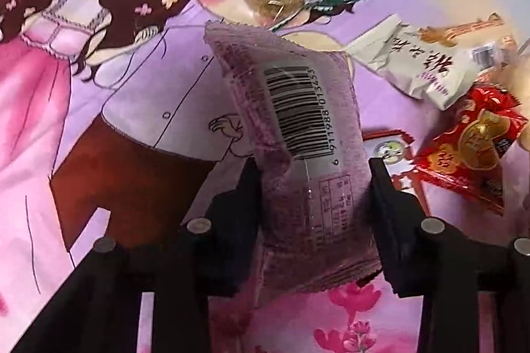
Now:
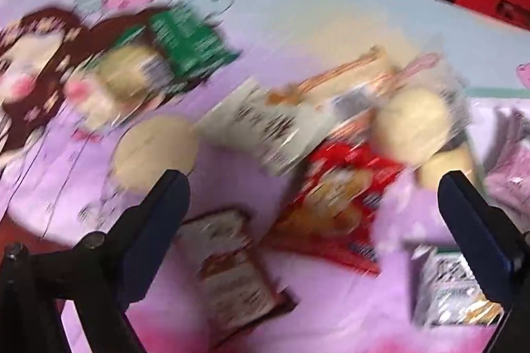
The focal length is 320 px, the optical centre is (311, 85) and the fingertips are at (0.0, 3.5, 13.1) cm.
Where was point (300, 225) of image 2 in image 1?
[451, 157]
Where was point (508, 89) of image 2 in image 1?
out of view
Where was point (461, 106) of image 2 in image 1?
out of view
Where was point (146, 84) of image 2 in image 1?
out of view
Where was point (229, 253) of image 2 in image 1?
[397, 176]
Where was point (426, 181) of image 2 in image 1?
[525, 142]
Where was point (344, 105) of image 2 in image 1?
[481, 57]
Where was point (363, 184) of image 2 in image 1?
[504, 128]
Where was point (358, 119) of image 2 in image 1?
[489, 72]
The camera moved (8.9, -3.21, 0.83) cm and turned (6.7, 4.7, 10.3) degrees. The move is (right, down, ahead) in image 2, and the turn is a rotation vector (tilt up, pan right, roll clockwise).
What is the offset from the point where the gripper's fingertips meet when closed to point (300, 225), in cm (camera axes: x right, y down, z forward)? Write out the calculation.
In image 1: (451, 157)
Lens distortion: too large to triangulate
Depth ~ 17.9 cm
Right of the camera ~ -0.7 cm
Down from the camera ~ 8.4 cm
Offset = (right, down, depth) - fingertips = (-0.7, 8.4, 17.9) - (0.0, 3.5, 13.1) = (-0.7, 4.9, 4.8) cm
Would closing now pinch that exact spot? no
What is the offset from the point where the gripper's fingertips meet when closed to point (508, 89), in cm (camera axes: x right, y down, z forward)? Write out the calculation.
In image 1: out of view, so can't triangulate
Depth ~ 29.1 cm
Right of the camera ~ 20.8 cm
Down from the camera ~ 0.4 cm
Offset = (right, down, depth) - fingertips = (20.8, 0.4, 29.1) - (0.0, 3.5, 13.1) = (20.8, -3.1, 16.0) cm
Would closing now pinch that exact spot? no
